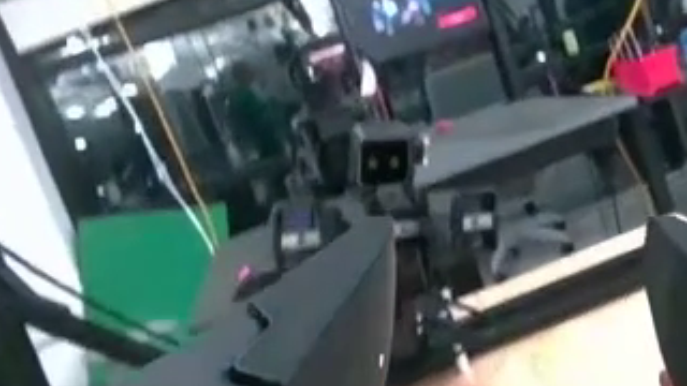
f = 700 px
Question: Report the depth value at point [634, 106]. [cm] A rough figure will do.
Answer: Depth: 111 cm.

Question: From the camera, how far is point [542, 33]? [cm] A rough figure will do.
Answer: It's roughly 385 cm from the lens.

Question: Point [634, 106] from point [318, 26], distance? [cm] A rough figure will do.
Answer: Estimated: 292 cm.

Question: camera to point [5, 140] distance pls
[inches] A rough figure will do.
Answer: About 144 in from the camera.

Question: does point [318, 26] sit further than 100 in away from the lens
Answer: yes

